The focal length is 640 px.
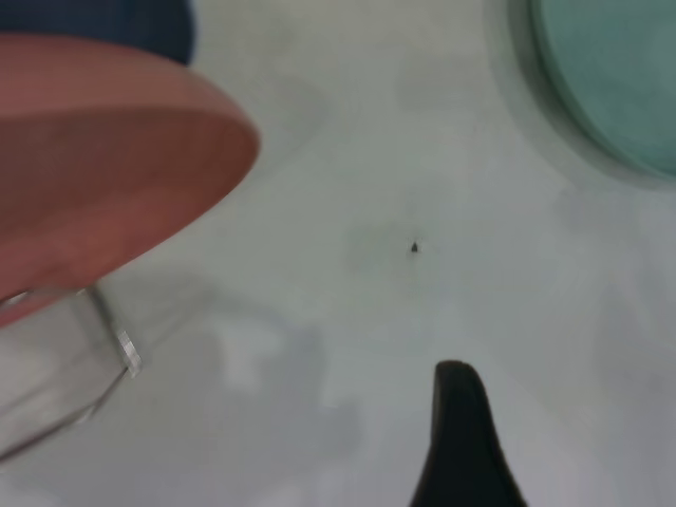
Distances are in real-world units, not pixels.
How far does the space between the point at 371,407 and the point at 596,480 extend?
0.139m

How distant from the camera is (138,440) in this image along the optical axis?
27.6cm

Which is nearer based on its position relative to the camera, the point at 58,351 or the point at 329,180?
the point at 58,351

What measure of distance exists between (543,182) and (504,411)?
0.126 m

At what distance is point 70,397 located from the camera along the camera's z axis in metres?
0.268

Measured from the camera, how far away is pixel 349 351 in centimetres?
31.1

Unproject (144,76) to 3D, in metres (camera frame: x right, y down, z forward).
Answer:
(-0.039, -0.036, 0.126)

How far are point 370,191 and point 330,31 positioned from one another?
0.082 m

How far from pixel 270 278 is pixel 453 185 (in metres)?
0.109

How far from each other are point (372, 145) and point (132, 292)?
135 millimetres

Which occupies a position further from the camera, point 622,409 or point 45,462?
point 622,409

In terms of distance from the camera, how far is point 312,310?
12.08 inches

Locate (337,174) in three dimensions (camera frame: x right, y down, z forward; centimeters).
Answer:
(-0.4, -4.2, 31.7)

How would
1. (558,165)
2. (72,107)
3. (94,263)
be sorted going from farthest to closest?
(558,165) → (94,263) → (72,107)

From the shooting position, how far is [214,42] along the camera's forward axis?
0.302 m

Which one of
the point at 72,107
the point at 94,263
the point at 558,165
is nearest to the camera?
the point at 72,107

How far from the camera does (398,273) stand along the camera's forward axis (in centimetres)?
32.4

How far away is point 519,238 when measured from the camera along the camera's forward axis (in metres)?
0.350

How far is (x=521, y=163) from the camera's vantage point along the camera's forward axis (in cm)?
35.4

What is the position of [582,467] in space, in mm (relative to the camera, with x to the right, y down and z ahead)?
(128, 112, 352)

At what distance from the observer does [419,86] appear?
1.103ft

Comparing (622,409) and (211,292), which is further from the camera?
(622,409)

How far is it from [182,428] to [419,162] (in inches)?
6.79
